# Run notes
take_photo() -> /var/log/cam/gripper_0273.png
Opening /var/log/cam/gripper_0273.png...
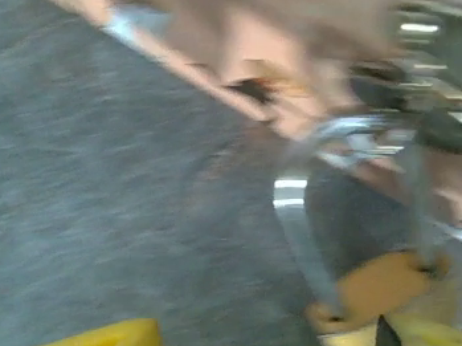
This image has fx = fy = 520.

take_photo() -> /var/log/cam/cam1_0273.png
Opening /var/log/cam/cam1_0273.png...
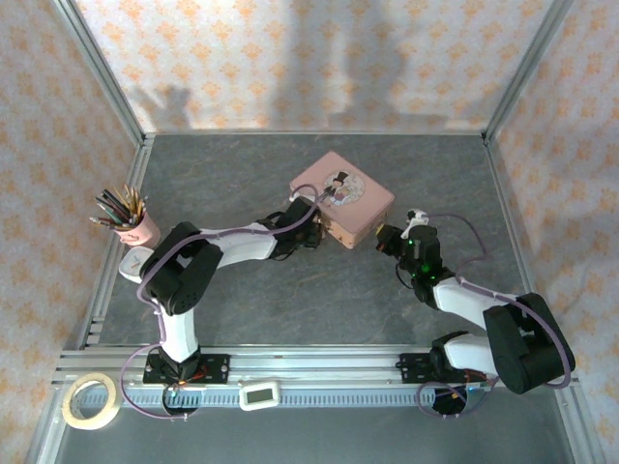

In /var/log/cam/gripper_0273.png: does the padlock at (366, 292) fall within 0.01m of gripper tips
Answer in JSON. {"answer": false}
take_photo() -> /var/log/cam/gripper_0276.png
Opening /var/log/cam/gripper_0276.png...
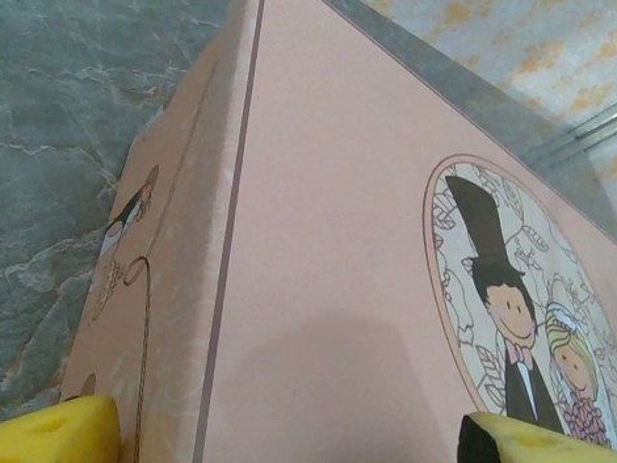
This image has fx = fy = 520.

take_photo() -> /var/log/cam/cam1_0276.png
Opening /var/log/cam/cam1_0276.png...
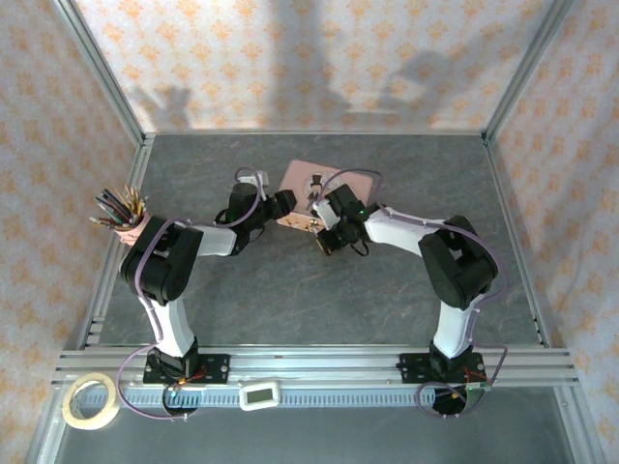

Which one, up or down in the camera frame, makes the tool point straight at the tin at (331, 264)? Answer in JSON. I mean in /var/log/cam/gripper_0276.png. {"answer": "up"}
